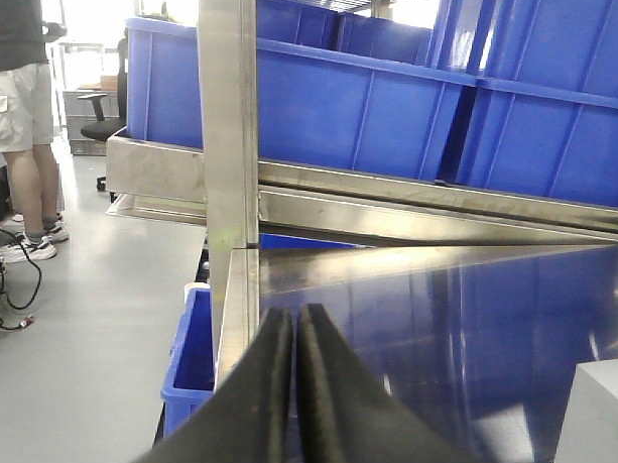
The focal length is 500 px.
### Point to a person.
column 18, row 95

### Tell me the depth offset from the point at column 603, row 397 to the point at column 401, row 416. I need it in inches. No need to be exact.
approx. -8 inches

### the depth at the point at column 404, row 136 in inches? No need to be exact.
approx. 28 inches

